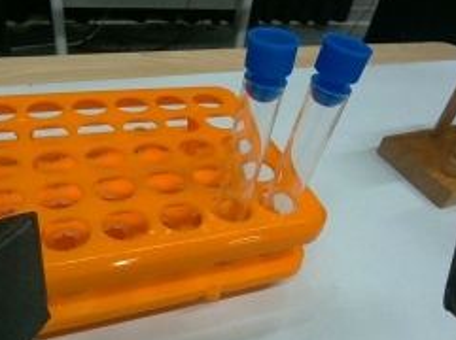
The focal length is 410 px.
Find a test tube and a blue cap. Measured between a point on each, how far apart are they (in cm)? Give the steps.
Test tube: at (343, 55), depth ~ 12.8 cm
Blue cap: at (275, 42), depth ~ 13.1 cm
Gap across the image ~ 2.2 cm
Depth gap = 13.1 - 12.8 = 0.3 cm
Total distance = sqrt(gap across the image**2 + depth gap**2) = sqrt(2.2**2 + 0.3**2) = 2.2 cm
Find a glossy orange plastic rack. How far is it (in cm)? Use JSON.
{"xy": [99, 159], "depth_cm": 19.4}
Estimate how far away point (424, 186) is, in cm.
28.4
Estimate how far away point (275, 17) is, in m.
2.31
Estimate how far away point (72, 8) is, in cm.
192.4
